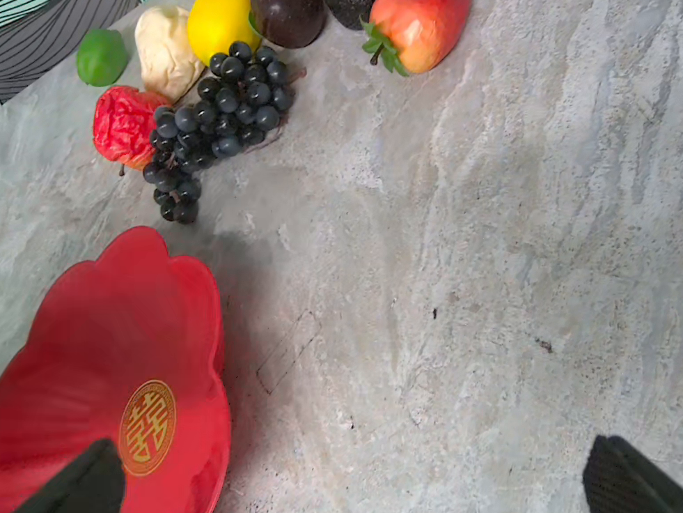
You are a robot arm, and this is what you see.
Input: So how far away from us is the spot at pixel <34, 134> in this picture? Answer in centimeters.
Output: 60.9 cm
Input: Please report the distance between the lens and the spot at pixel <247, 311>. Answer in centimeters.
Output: 34.1 cm
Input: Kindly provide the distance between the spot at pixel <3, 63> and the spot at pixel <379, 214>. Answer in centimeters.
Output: 71.8 cm
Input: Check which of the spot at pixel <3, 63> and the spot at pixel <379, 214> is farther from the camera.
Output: the spot at pixel <3, 63>
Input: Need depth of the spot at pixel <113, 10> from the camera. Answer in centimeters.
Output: 63.6 cm
